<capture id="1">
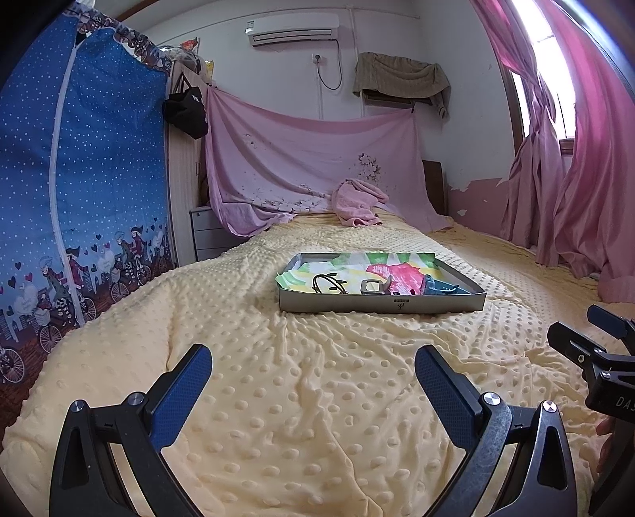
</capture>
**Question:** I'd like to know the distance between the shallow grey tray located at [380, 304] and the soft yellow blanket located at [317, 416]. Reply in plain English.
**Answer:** Just about 8.0 inches.

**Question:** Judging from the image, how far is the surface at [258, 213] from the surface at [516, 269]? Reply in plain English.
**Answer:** 54.4 inches

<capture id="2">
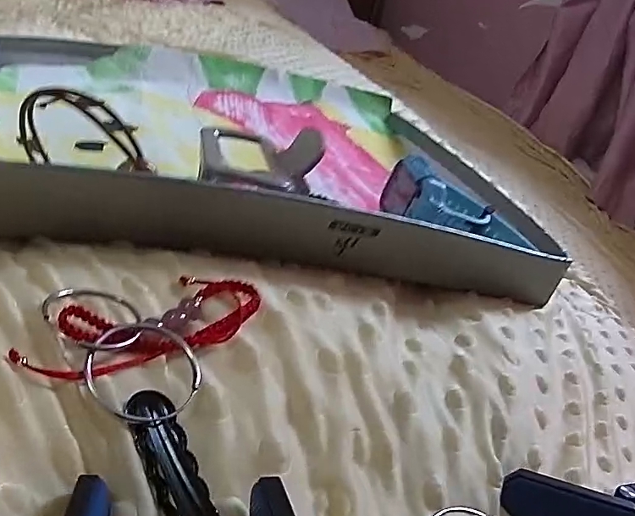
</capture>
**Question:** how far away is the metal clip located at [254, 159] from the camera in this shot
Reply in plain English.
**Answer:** It's about 8.7 inches away.

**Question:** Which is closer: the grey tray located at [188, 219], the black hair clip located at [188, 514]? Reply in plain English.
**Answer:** The black hair clip is nearer the lens.

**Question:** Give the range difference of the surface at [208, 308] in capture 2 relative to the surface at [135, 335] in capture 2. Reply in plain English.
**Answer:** It's 0.9 inches farther away.

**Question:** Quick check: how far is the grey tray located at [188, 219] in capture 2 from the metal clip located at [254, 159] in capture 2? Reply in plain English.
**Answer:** roughly 2.0 inches

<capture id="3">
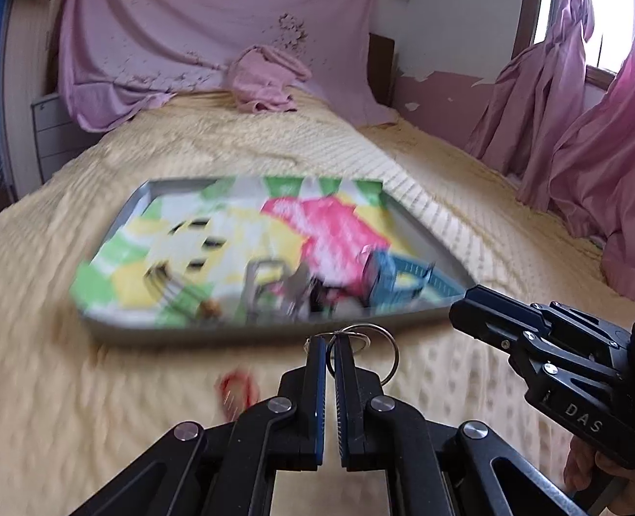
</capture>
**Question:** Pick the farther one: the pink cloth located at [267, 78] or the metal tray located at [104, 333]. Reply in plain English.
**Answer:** The pink cloth, I'd say.

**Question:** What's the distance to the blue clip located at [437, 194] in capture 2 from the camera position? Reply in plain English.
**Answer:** About 10.2 inches.

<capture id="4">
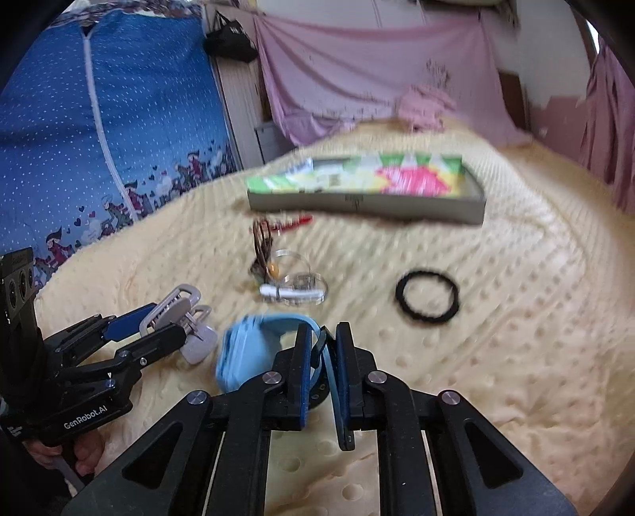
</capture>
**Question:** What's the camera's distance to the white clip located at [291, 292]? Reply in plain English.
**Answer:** 8.5 inches or so.

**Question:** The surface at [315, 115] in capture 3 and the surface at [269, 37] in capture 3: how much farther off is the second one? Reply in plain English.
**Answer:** The surface at [269, 37] in capture 3 is farther by 10.1 inches.

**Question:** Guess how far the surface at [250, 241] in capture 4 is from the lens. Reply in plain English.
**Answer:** Its depth is about 11.4 inches.

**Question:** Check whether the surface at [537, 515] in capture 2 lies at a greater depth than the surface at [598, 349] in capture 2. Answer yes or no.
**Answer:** no

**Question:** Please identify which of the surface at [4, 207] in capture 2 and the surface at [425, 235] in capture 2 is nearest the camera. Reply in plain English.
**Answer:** The surface at [4, 207] in capture 2 is the nearer one.

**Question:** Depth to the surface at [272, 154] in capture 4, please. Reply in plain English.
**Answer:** I'd say 59.9 inches.

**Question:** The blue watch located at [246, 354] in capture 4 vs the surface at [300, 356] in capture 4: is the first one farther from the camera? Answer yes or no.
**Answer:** yes

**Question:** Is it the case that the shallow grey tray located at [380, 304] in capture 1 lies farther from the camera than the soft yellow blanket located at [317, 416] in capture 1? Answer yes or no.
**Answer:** yes

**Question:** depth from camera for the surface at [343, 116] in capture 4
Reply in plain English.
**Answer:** The depth is 48.4 inches.

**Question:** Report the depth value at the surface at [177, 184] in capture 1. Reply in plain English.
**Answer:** I'd estimate 49.5 inches.

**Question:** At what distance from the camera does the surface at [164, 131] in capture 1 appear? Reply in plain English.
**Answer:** Close to 39.7 inches.

